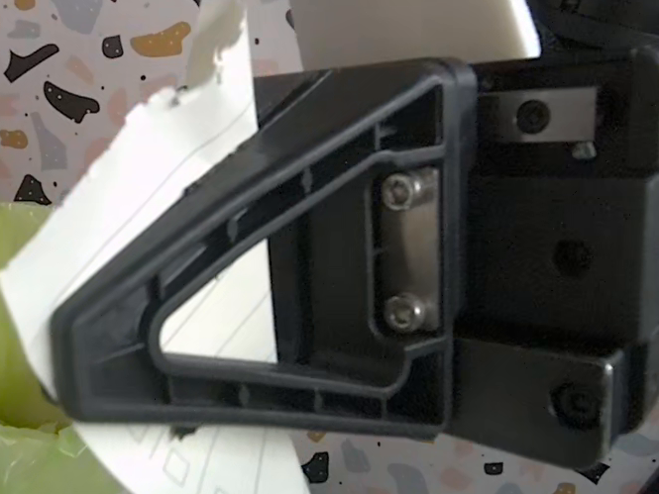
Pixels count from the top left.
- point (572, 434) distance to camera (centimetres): 13.0
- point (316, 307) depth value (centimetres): 13.2
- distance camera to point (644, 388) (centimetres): 13.5
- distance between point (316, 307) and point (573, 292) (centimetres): 4.4
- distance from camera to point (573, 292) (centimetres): 13.2
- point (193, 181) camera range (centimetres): 10.2
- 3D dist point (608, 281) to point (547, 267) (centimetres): 0.9
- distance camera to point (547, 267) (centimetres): 13.3
